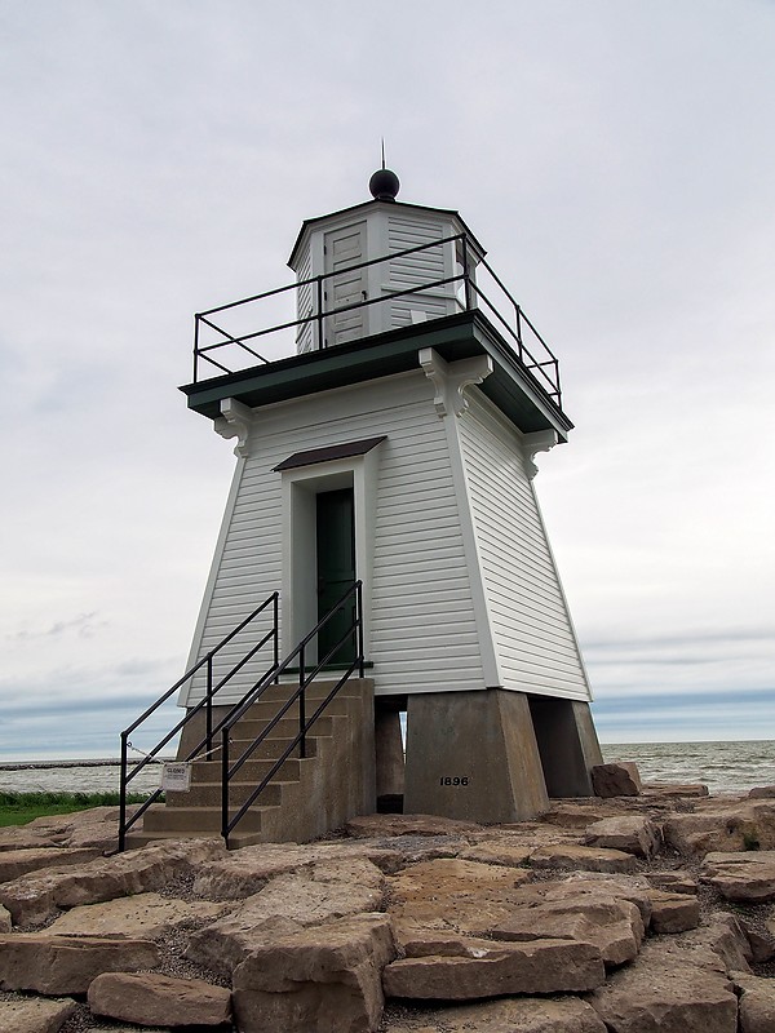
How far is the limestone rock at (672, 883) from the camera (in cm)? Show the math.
Edges: (646, 877), (698, 883)
Physical size ≈ 31.6 cm
Size in pixels = √((698 − 646)² + (883 − 877)²) = 52 px
Focal length ≈ 920 px
Depth = focal length × physical size / size in pixels = 920 × 31.6 / 52 = 559.1 cm
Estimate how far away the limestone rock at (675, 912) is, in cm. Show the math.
Edges: (650, 912), (701, 912)
Physical size ≈ 27.1 cm
Size in pixels = 701 − 650 = 51 px
Depth = focal length × physical size / size in pixels = 920 × 27.1 / 51 = 488.9 cm
